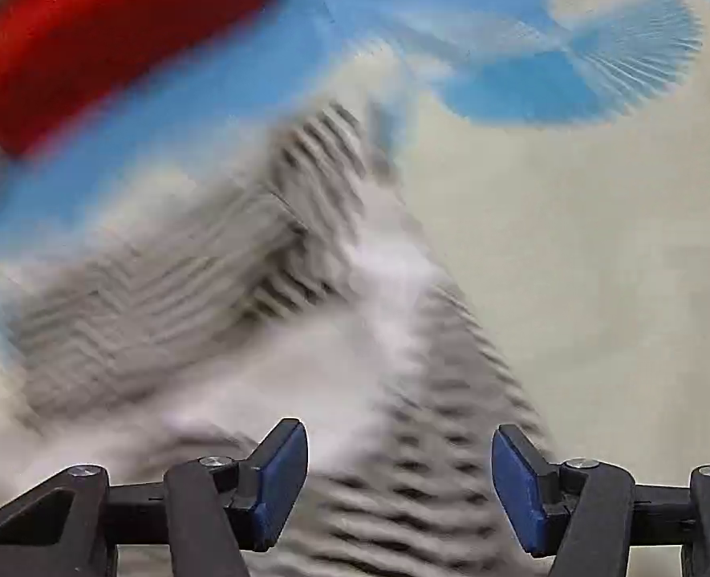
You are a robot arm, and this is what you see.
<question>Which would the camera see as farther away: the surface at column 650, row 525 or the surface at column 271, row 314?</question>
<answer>surface at column 271, row 314</answer>
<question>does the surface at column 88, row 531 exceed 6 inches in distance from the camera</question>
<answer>no</answer>
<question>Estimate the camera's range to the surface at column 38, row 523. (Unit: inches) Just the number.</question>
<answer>3.0</answer>
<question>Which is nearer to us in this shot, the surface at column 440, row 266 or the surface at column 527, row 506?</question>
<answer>surface at column 527, row 506</answer>
